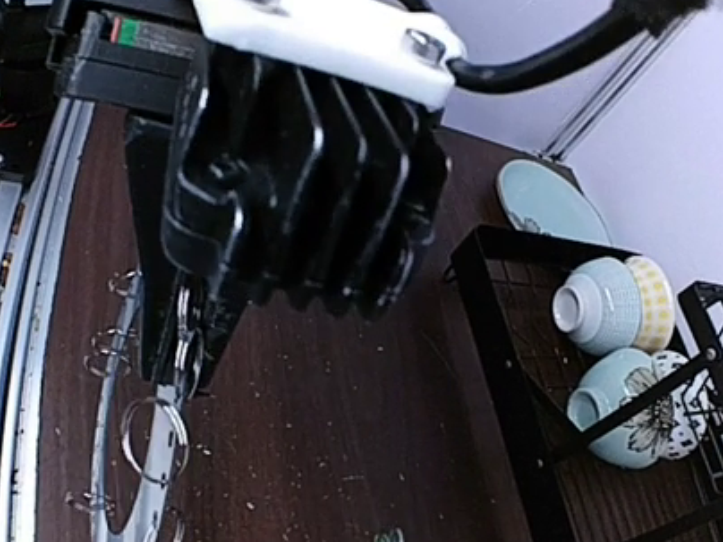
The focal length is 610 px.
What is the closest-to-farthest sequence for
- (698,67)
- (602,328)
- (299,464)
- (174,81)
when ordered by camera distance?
(174,81) < (299,464) < (602,328) < (698,67)

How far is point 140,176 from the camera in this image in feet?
0.430

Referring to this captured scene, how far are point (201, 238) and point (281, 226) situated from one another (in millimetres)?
10

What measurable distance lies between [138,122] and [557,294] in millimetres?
568

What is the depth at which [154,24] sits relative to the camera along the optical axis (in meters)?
0.122

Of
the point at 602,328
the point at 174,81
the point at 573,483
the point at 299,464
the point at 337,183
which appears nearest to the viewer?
the point at 337,183

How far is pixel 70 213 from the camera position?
19.17 inches

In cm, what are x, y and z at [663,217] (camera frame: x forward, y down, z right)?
(76.2, -7.8, 41.3)

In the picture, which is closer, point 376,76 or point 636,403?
point 376,76

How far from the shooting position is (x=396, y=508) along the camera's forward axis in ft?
1.502

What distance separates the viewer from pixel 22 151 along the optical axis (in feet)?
1.591

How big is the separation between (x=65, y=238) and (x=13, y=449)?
186 millimetres

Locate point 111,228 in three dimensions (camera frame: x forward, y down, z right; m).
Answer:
(0.498, -0.039, -0.217)

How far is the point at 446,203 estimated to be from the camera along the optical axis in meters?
0.724

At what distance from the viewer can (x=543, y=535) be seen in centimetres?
45.8

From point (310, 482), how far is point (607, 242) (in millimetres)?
567

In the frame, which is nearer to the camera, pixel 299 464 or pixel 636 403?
pixel 636 403

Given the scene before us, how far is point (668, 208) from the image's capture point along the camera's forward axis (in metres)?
0.755

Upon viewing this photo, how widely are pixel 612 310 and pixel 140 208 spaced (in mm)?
547

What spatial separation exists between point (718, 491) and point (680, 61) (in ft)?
1.929

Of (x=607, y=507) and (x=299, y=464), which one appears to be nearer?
(x=299, y=464)

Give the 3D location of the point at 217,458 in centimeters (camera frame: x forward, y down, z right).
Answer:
(42.1, 13.6, -10.7)

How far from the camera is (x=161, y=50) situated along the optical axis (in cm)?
12.3
